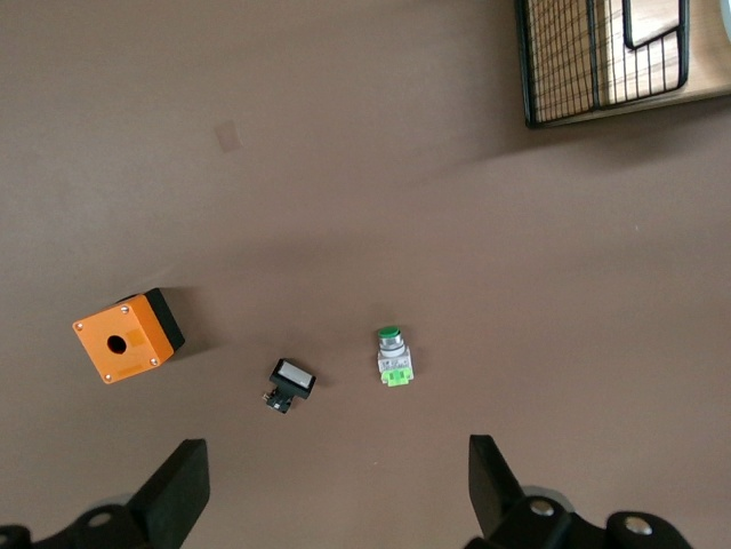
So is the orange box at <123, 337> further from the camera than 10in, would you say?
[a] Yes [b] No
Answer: a
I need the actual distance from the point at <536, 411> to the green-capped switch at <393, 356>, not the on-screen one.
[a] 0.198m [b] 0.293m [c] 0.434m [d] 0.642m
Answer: a
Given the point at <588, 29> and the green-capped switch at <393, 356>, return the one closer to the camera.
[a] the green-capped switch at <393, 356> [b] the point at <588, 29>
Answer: b
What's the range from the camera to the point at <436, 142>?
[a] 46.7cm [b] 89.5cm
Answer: a
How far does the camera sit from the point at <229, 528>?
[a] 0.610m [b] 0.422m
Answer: a
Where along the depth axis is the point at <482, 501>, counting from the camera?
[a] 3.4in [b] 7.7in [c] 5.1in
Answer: c
